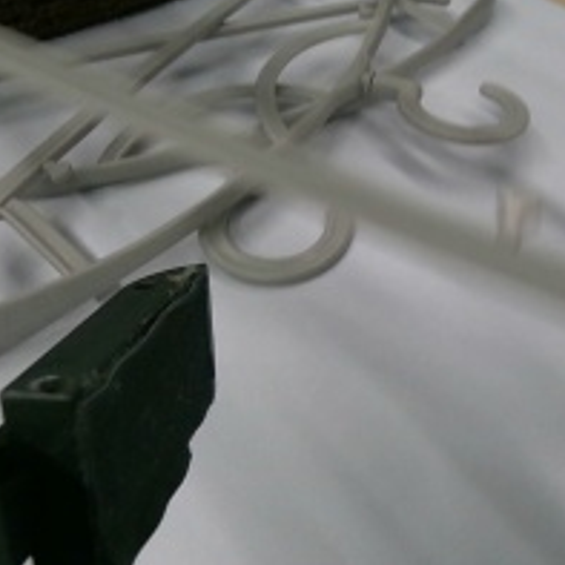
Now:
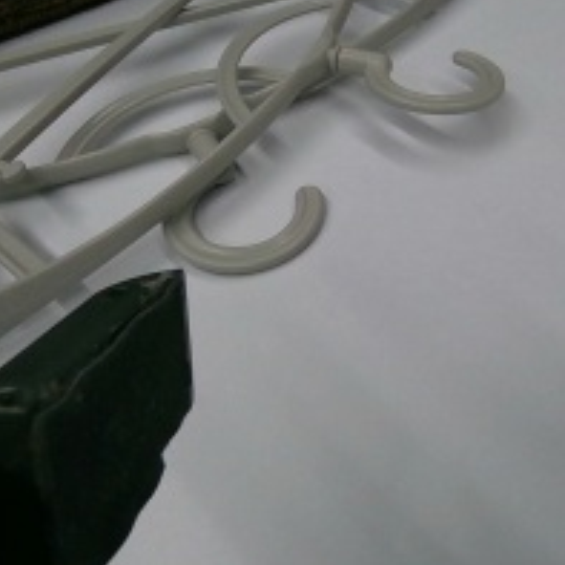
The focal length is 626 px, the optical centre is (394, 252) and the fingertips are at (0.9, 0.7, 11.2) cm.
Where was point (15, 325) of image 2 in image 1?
[57, 318]
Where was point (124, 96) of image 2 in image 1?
[166, 104]
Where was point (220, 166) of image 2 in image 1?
[255, 180]
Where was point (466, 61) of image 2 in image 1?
[493, 94]
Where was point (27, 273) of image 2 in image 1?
[71, 271]
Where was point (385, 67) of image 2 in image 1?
[416, 94]
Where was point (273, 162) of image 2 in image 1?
[305, 178]
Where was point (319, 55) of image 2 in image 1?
[354, 79]
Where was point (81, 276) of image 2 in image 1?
[119, 277]
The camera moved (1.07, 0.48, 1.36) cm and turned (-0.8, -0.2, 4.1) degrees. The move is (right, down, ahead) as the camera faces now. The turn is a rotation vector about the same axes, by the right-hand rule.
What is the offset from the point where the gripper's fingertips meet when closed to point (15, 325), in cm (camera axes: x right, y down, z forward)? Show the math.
Same point in image 1: (57, 318)
Lens distortion: small
Corrected for the turn = (57, 318) rotated by (0.8, 0.2, -4.1) degrees = (66, 333)
Parallax in x = 66 - 15 = 51 px
Pixels from centre = 66 - 394 = -328 px
Depth = (focal length * move right - pixels from centre * move ahead) / parallax = (626 * 1.07 - (-328) * 1.36) / 51 = (669.82 - (-446.08)) / 51 = 1115.9 / 51 = 21.9 cm
Right of the camera = (x - centre x) * depth / focal length = (15 - 394) * 21.9 / 626 = -13.3 cm
Down from the camera = (y - centre y) * depth / focal length = (325 - 252) * 21.9 / 626 = 2.6 cm
Offset = (right, down, depth) - fingertips = (-13.3, 2.6, 21.9) - (0.9, 0.7, 11.2) = (-14.2, 1.9, 10.7) cm
Would the fingertips close on that exact spot? no
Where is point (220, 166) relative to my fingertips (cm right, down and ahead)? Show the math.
Same point in image 1: (255, 180)
Lens distortion: small
Corrected for the turn = (255, 180) rotated by (0.8, 0.2, -4.1) degrees = (252, 181)
Parallax in x = 252 - 220 = 32 px
Pixels from centre = 252 - 394 = -142 px
Depth = (focal length * move right - pixels from centre * move ahead) / parallax = (626 * 1.07 - (-142) * 1.36) / 32 = (669.82 - (-193.12)) / 32 = 862.94 / 32 = 27.0 cm
Right of the camera = (x - centre x) * depth / focal length = (220 - 394) * 27.0 / 626 = -7.5 cm
Down from the camera = (y - centre y) * depth / focal length = (166 - 252) * 27.0 / 626 = -3.7 cm
Offset = (right, down, depth) - fingertips = (-7.5, -3.7, 27.0) - (0.9, 0.7, 11.2) = (-8.4, -4.4, 15.8) cm
Would the fingertips close on that exact spot? no
